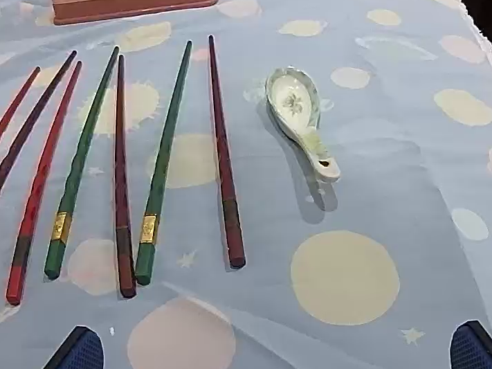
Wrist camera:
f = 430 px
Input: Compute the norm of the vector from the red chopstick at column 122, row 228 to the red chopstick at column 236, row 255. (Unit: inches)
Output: 2.5 inches
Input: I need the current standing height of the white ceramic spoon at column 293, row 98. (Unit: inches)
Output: 0.8 inches
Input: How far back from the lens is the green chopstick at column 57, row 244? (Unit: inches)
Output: 8.2 inches
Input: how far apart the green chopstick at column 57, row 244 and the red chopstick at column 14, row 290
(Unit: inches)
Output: 1.4 inches
